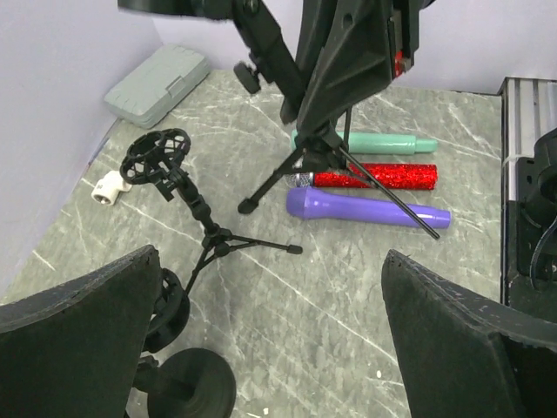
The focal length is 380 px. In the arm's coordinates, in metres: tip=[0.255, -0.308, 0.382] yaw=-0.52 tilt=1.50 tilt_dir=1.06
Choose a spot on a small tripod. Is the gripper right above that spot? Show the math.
Small tripod: at (157, 151)
Spot straight below the gripper: (325, 399)
Gap right in the picture ≈ -0.174 m
Gap up in the picture ≈ 0.239 m
Picture right, in the arm's axes = (cos(yaw), sin(yaw)) = (cos(-0.52), sin(-0.52)) = (0.868, -0.497)
Picture up, in the arm's axes = (-sin(yaw), cos(yaw)) = (0.497, 0.868)
Move = gap right * picture right + gap up * picture up = -0.174 * (0.868, -0.497) + 0.239 * (0.497, 0.868) = (-0.032, 0.294) m
New position = tip + move = (0.255, -0.308) + (-0.032, 0.294) = (0.223, -0.014) m
Length of the move = sqrt((-0.032)^2 + 0.294^2) = 0.296 m
Lined up (within 0.02 m)? 0.296 >= 0.02, so no
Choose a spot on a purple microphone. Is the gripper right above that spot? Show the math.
Purple microphone: at (313, 204)
Spot straight below the gripper: (325, 399)
Gap right in the picture ≈ -0.001 m
Gap up in the picture ≈ 0.252 m
Picture right, in the arm's axes = (cos(yaw), sin(yaw)) = (cos(-0.52), sin(-0.52)) = (0.868, -0.497)
Picture up, in the arm's axes = (-sin(yaw), cos(yaw)) = (0.497, 0.868)
Move = gap right * picture right + gap up * picture up = -0.001 * (0.868, -0.497) + 0.252 * (0.497, 0.868) = (0.124, 0.219) m
New position = tip + move = (0.255, -0.308) + (0.124, 0.219) = (0.379, -0.089) m
Length of the move = sqrt(0.124^2 + 0.219^2) = 0.252 m
Lined up (within 0.02 m)? 0.252 >= 0.02, so no
